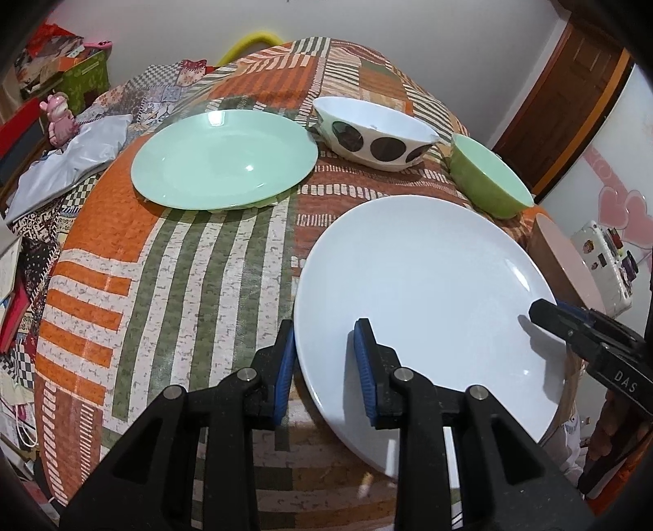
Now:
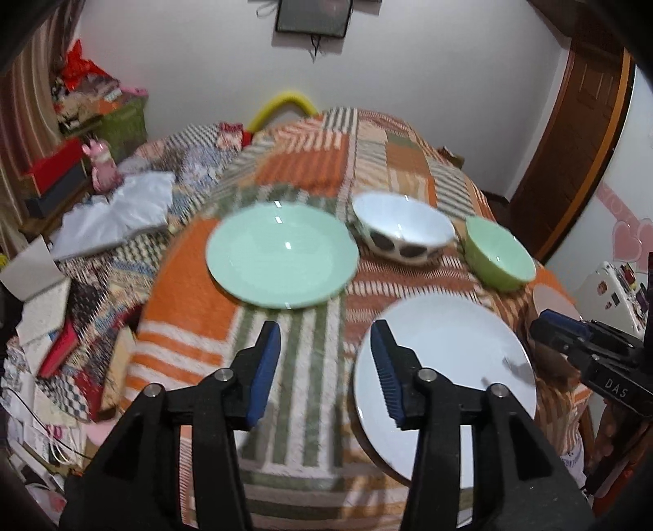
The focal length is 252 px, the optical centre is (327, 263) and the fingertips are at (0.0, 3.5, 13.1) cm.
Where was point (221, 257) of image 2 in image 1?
[149, 167]
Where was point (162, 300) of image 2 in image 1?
[79, 225]
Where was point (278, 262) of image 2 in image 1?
[216, 166]
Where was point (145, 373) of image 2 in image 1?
[50, 313]
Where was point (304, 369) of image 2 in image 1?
[232, 294]
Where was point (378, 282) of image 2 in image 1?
[343, 184]
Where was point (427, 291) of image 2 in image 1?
[407, 195]
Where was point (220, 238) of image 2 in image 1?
[151, 148]
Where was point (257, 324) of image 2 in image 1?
[177, 234]
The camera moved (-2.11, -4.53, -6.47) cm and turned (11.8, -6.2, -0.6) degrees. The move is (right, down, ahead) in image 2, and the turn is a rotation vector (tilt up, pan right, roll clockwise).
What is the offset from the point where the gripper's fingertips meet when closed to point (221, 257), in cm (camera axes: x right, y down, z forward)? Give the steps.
Match in image 1: (149, 167)
Lens distortion: too large to triangulate
Depth ≈ 27.4 cm
Right of the camera ≈ -12.3 cm
Down from the camera ≈ -0.8 cm
Offset = (right, down, depth) − fingertips = (-12.3, -0.8, 27.4) − (0.0, 3.5, 13.1) = (-12.3, -4.3, 14.3) cm
Would the fingertips close on that exact spot? no
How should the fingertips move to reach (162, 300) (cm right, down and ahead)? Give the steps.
Match in image 1: (79, 225)
Lens distortion: too large to triangulate
Depth ≈ 22.5 cm
Right of the camera ≈ -17.7 cm
Down from the camera ≈ 4.0 cm
Offset = (right, down, depth) − fingertips = (-17.7, 4.0, 22.5) − (0.0, 3.5, 13.1) = (-17.7, 0.5, 9.4) cm
Would the fingertips close on that exact spot? no
